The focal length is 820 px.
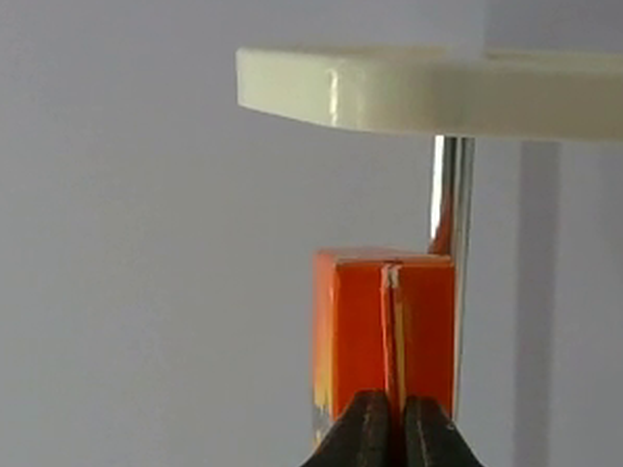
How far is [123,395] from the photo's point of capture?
1.391 feet

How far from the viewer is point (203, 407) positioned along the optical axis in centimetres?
42.1

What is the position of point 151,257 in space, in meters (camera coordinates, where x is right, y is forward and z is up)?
(-0.076, 0.404, -0.012)

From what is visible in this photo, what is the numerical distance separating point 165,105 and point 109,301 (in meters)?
0.100

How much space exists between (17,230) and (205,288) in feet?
0.302

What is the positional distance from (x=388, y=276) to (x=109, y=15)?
0.267m

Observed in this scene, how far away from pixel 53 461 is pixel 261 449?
111 millimetres

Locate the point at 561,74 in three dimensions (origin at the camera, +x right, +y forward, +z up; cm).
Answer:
(5.5, 17.9, 3.5)

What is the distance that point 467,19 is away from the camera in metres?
0.358

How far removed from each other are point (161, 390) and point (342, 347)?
0.281m

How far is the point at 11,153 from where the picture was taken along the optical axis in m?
0.397

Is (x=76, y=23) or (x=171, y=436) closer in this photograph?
(x=76, y=23)

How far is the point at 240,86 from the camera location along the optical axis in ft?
0.836

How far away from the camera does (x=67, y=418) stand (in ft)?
1.414

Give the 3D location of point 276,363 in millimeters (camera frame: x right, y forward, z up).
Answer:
(-17, 411, -65)

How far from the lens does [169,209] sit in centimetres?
39.7

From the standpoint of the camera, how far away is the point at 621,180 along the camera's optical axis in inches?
14.26

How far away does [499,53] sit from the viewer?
0.349m

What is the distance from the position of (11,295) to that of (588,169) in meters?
0.282
